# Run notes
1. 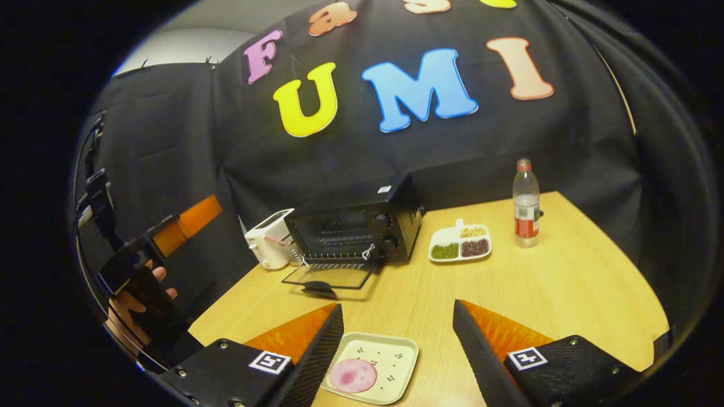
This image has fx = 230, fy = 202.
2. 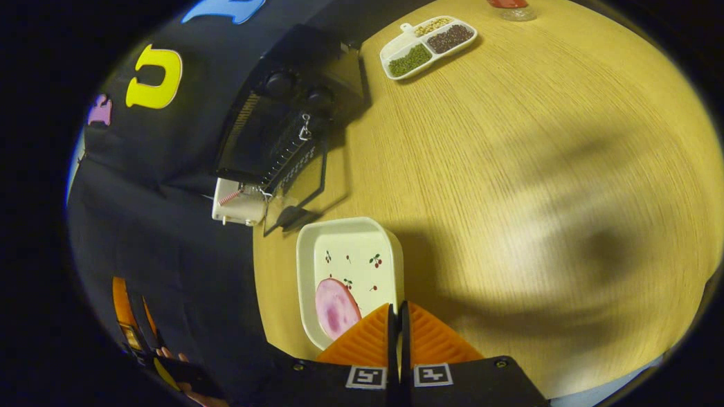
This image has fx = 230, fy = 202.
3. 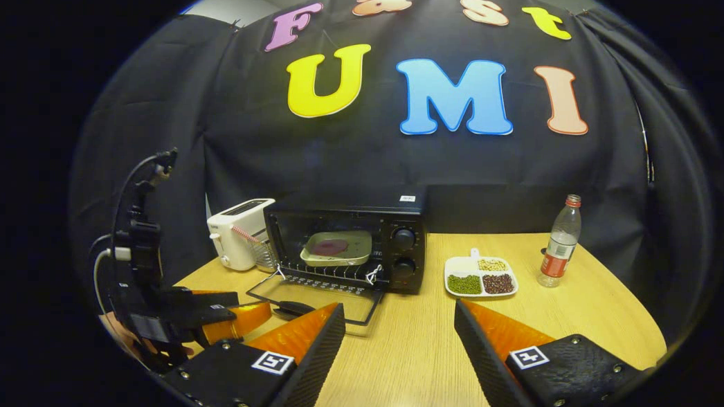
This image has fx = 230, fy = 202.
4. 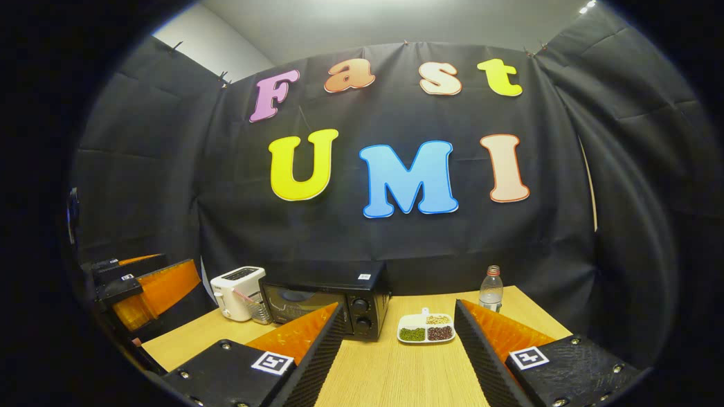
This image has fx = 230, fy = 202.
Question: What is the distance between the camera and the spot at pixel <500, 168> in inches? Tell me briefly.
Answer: Depth: 27.2 inches.

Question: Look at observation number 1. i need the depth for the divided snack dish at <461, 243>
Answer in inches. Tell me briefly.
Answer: Close to 20.0 inches.

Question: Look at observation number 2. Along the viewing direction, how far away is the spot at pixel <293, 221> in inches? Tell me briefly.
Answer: That's 14.3 inches.

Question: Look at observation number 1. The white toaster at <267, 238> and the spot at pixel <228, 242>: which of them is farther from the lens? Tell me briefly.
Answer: The spot at pixel <228, 242> is the more distant one.

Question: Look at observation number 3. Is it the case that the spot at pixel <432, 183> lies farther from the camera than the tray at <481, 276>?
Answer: yes

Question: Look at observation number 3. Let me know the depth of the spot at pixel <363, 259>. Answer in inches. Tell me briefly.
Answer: About 16.5 inches.

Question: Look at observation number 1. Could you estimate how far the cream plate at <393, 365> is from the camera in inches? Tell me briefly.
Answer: I'd estimate 9.6 inches.

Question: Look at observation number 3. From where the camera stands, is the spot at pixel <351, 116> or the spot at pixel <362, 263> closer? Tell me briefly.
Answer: It's the spot at pixel <362, 263>.

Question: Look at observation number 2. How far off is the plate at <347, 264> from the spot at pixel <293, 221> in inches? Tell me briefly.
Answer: 7.9 inches or so.

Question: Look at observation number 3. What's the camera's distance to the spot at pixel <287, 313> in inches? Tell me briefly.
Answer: Around 12.9 inches.

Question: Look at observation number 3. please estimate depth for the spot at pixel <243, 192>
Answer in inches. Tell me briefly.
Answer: Estimated at 33.7 inches.

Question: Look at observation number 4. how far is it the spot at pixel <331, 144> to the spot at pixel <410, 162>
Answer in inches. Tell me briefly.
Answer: Roughly 13.0 inches in a straight line.

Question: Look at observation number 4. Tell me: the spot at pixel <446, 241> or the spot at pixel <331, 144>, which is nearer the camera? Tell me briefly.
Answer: Going with the spot at pixel <446, 241>.

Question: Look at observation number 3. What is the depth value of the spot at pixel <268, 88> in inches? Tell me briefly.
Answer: The spot at pixel <268, 88> sits about 28.8 inches away.

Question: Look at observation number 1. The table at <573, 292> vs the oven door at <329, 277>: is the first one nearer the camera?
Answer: yes

